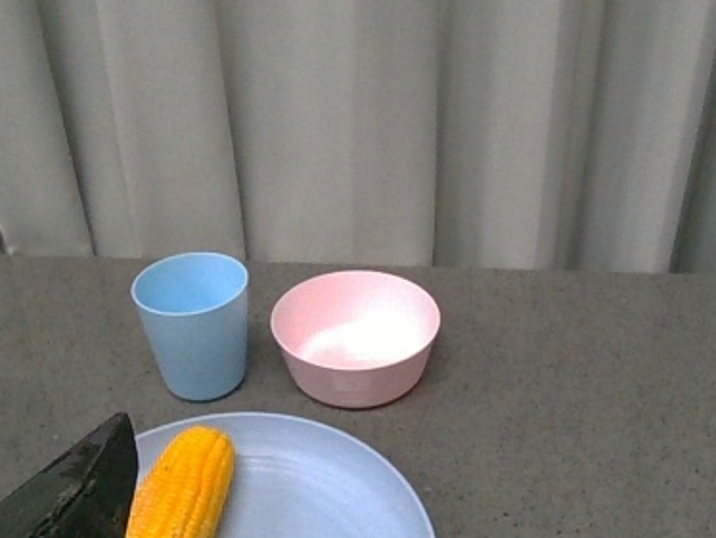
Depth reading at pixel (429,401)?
53.4 centimetres or so.
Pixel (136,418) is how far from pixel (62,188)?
My estimate is 26.0 centimetres.
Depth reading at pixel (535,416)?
Somewhere near 51.7 centimetres.
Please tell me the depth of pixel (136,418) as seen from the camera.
That's 52.6 centimetres.
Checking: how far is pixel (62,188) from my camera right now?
The camera is 68.3 centimetres from pixel (62,188).
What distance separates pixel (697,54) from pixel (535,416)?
It comes to 30.9 centimetres.
